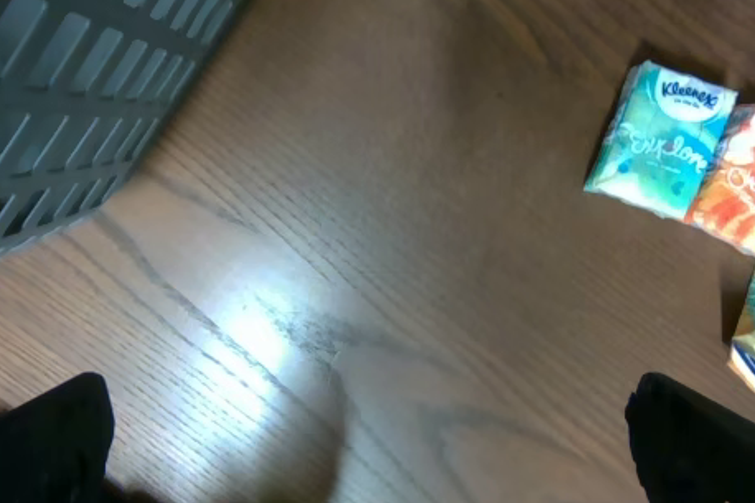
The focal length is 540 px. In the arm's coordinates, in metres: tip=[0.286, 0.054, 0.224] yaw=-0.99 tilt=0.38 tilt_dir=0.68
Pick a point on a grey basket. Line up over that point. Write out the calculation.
Grey basket: at (28, 28)
Spot straight below the gripper: (377, 242)
Error right in the image ~ -0.098 m
Error up in the image ~ 0.081 m
Image right, in the arm's axes = (cos(yaw), sin(yaw)) = (cos(-0.99), sin(-0.99)) = (0.549, -0.836)
Image up, in the arm's axes = (-sin(yaw), cos(yaw)) = (0.836, 0.549)
Move = error right * image right + error up * image up = -0.098 * (0.549, -0.836) + 0.081 * (0.836, 0.549) = (0.014, 0.126) m
New position = tip + move = (0.286, 0.054) + (0.014, 0.126) = (0.300, 0.180) m
Length of the move = sqrt(0.014**2 + 0.126**2) = 0.127 m
Lined up already (within 0.02 m)? 0.127 >= 0.02, so no
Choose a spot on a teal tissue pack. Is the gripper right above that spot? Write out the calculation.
Teal tissue pack: at (675, 108)
Spot straight below the gripper: (377, 242)
Error right in the image ~ 0.157 m
Error up in the image ~ 0.079 m
Image right, in the arm's axes = (cos(yaw), sin(yaw)) = (cos(-0.99), sin(-0.99)) = (0.549, -0.836)
Image up, in the arm's axes = (-sin(yaw), cos(yaw)) = (0.836, 0.549)
Move = error right * image right + error up * image up = 0.157 * (0.549, -0.836) + 0.079 * (0.836, 0.549) = (0.152, -0.088) m
New position = tip + move = (0.286, 0.054) + (0.152, -0.088) = (0.438, -0.034) m
Length of the move = sqrt(0.152**2 + (-0.088)**2) = 0.176 m
Lined up (within 0.02 m)? 0.176 >= 0.02, so no
